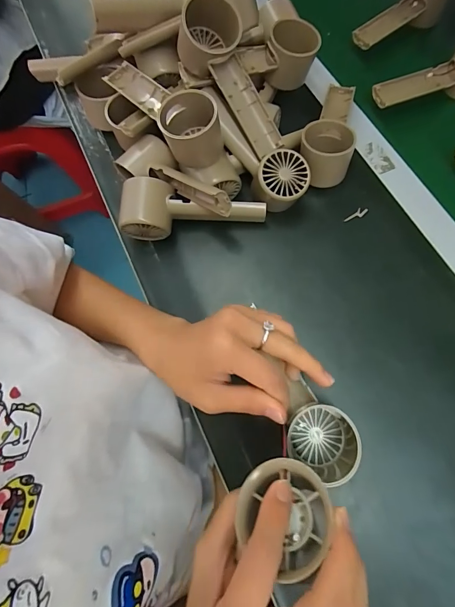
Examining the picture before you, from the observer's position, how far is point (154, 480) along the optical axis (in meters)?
0.289

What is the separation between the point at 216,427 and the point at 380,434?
156mm

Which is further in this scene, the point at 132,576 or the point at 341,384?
the point at 341,384

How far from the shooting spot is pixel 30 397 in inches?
7.66

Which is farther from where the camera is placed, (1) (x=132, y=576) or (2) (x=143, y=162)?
(2) (x=143, y=162)

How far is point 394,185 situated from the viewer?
0.379 meters

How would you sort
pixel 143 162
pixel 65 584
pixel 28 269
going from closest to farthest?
pixel 65 584 < pixel 28 269 < pixel 143 162

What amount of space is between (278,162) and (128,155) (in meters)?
0.162

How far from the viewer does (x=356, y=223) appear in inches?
14.58

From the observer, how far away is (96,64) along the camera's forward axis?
1.264 ft

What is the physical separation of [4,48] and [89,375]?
2.675ft

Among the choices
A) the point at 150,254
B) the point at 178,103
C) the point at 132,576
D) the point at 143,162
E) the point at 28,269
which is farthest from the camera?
the point at 150,254

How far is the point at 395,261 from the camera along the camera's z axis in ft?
1.167

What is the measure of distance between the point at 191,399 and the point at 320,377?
9.4cm

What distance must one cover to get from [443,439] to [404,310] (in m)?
0.120

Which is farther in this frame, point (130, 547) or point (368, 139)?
point (368, 139)

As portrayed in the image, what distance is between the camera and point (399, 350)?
345 millimetres

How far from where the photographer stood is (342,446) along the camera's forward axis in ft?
1.094

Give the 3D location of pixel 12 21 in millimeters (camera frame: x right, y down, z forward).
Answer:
(-465, -619, 678)

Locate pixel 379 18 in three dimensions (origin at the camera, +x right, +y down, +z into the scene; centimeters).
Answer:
(21.1, -39.4, 40.4)

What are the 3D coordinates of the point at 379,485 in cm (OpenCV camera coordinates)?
(13.9, 15.7, 33.2)

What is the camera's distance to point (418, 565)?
1.033ft

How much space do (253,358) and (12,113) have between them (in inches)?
35.97
